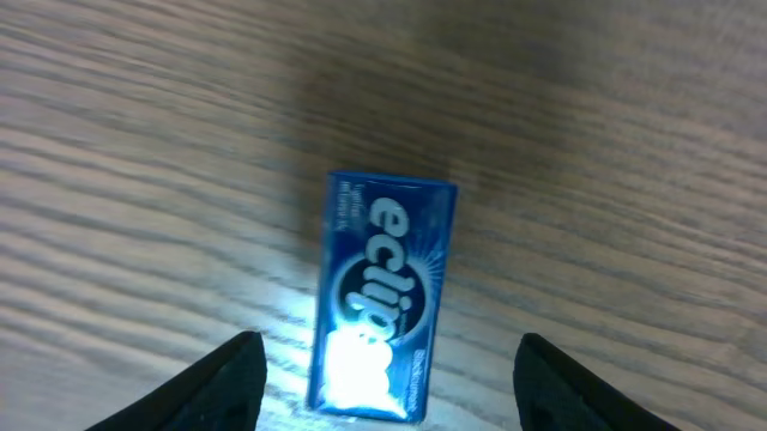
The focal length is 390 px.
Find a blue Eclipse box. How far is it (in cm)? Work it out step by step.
Location: (387, 220)
Edge pixels: (318, 289), (438, 303)
Size in pixels = √((438 - 318)² + (303 - 289)²) = 121 px
Actual size ≈ 3.6 cm
Depth = focal length × actual size / size in pixels = 390 × 3.6 / 121 = 11.6 cm
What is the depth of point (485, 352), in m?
0.142
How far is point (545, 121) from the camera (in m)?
0.130
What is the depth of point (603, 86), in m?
0.128
